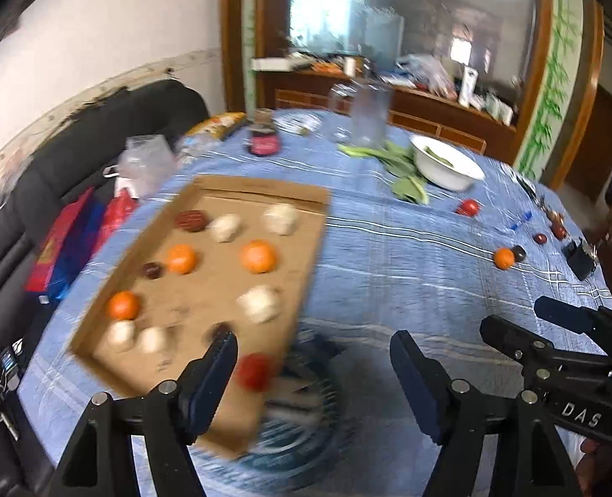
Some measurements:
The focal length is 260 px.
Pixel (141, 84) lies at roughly 88.1 cm from the camera.
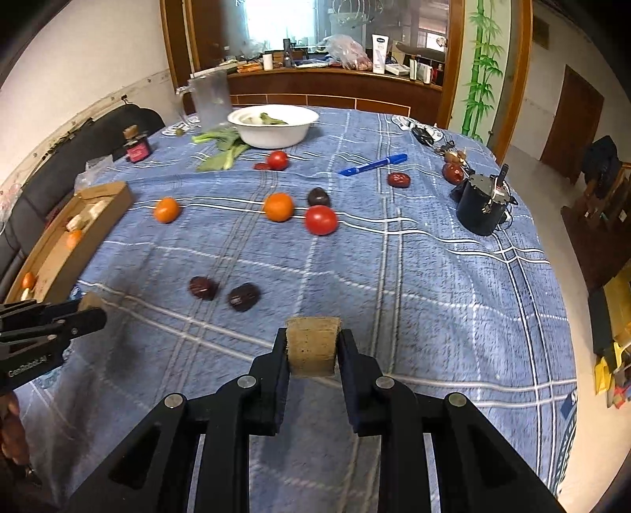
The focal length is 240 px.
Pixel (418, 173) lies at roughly 30.5 cm from the camera.
